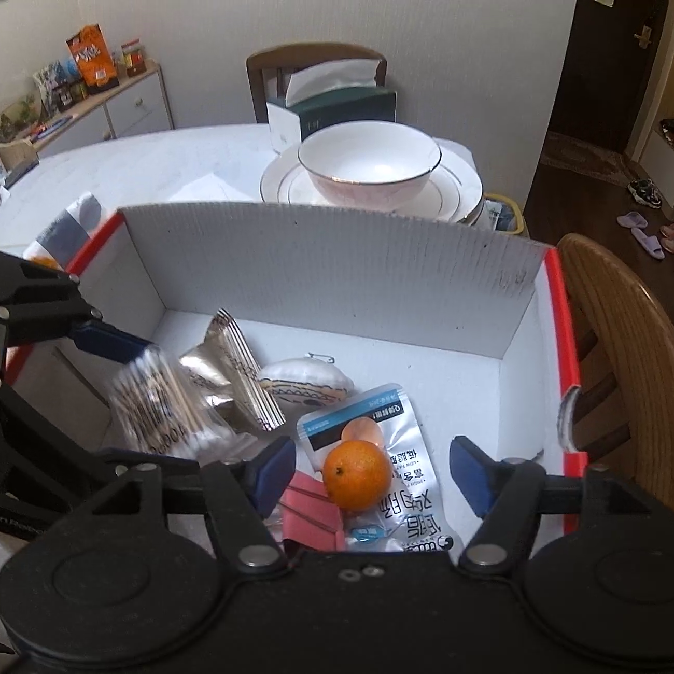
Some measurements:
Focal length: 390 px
What width must the gripper clear to close on the small orange at <357, 475>? Use millimetres.
=> approx. 35 millimetres
If you stretched a string from the small orange at <357, 475> straight to the wooden chair at <637, 363>, how long would it be? Use millimetres.
=> approx. 266 millimetres
Which is closer to the camera if you compare the silver-blue snack pouch at <416, 477> and the small orange at <357, 475>?
=> the small orange
